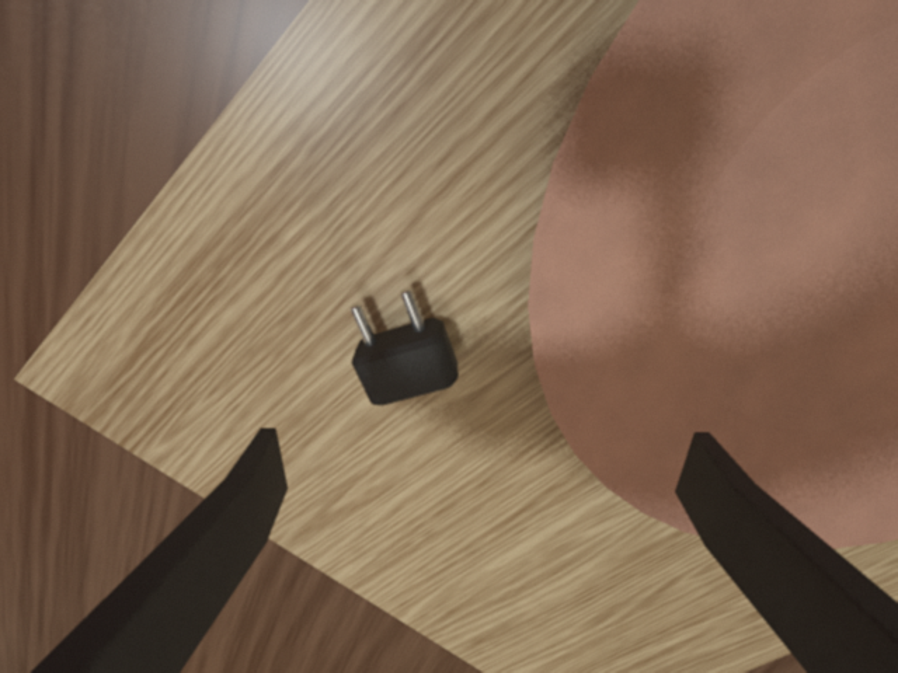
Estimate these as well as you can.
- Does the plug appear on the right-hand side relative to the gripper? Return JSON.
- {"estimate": false}
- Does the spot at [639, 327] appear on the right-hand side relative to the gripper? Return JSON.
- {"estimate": true}
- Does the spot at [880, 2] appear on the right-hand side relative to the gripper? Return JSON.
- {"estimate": true}
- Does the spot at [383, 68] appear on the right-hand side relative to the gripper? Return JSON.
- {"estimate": false}
